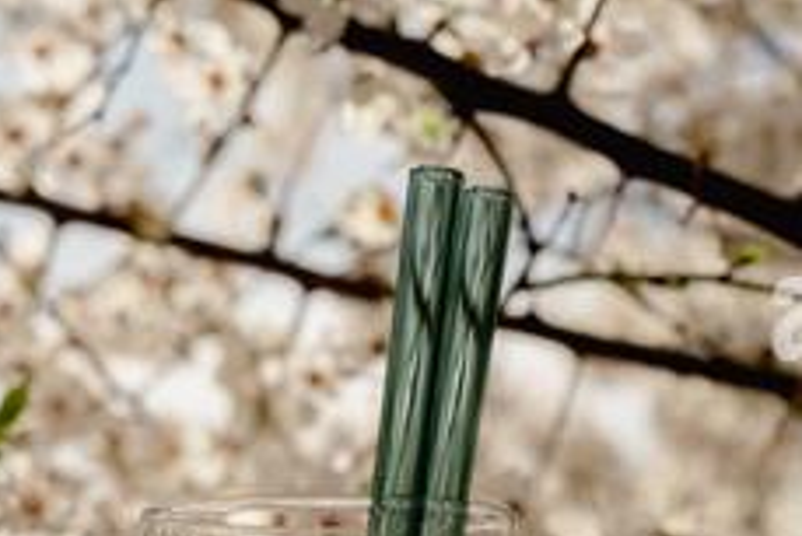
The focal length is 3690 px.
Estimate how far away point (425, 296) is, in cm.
53.7
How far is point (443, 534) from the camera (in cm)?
54.3
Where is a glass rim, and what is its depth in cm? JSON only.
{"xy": [316, 502], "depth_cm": 57.5}
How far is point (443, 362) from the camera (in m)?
0.537
